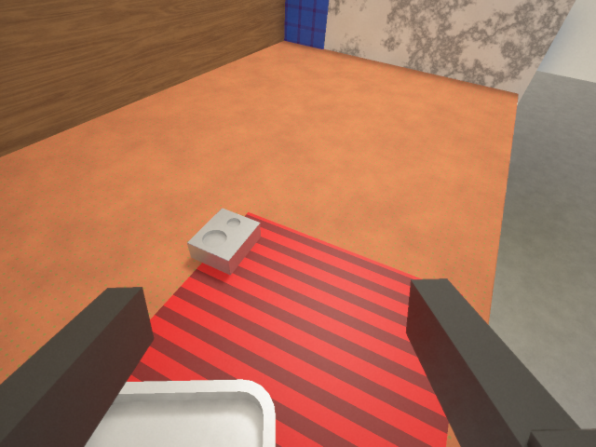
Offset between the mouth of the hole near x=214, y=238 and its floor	0.5cm
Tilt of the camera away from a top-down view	46°
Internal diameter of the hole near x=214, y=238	2.9cm
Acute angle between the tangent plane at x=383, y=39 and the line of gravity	0°
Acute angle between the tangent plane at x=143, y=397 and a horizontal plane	87°
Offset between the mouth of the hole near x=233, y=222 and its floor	0.5cm
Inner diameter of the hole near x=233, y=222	1.7cm
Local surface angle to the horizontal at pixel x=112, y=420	0°
